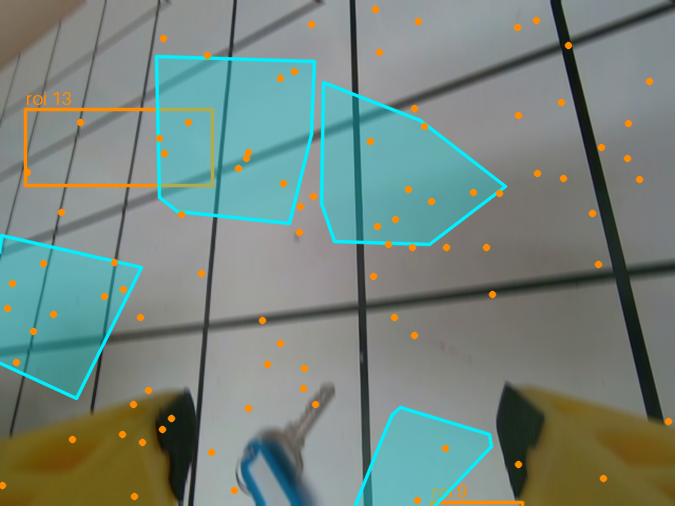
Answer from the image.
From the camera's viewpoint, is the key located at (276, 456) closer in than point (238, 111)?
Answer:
yes
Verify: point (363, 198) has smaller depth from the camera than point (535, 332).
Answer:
no
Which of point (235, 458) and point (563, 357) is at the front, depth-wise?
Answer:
point (563, 357)
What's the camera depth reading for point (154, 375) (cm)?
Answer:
approx. 24.7 centimeters
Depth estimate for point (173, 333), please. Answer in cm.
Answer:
approx. 24.9 centimeters
